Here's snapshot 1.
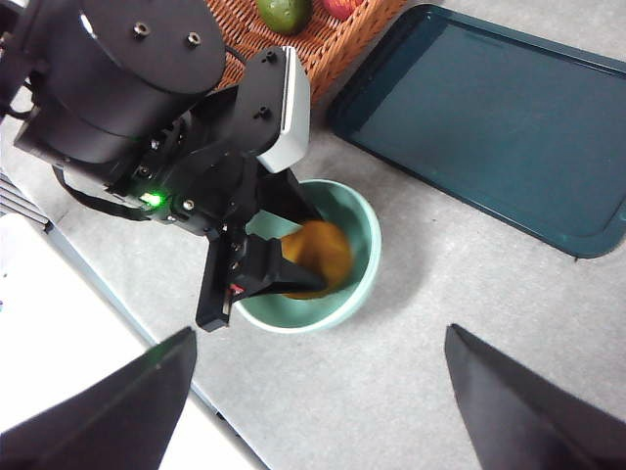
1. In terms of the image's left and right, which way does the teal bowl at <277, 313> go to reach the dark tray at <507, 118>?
Right
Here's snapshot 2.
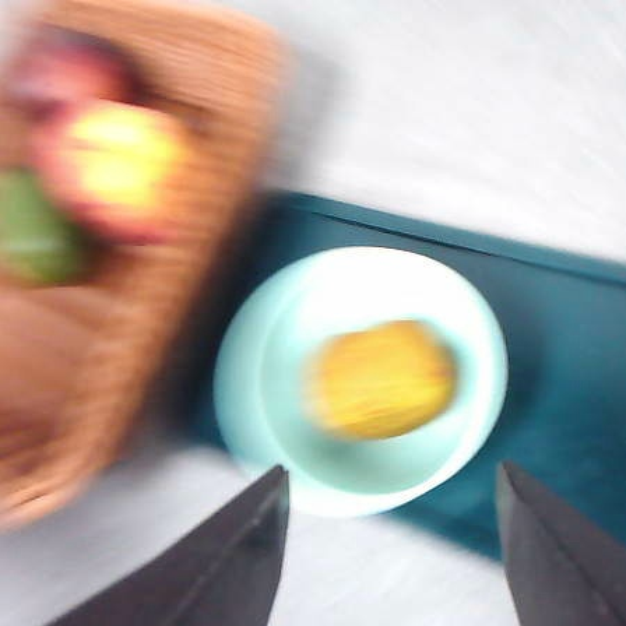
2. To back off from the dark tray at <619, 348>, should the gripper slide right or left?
Left
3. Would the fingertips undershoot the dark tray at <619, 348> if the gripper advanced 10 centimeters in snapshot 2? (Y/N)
Y
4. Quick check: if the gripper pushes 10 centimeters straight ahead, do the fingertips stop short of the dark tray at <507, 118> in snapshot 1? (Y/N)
Y
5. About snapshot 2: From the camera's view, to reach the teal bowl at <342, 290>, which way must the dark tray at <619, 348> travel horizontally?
Left
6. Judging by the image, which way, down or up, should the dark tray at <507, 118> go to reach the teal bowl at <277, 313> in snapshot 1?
Down
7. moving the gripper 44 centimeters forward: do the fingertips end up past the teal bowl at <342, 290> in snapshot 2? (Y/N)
Y
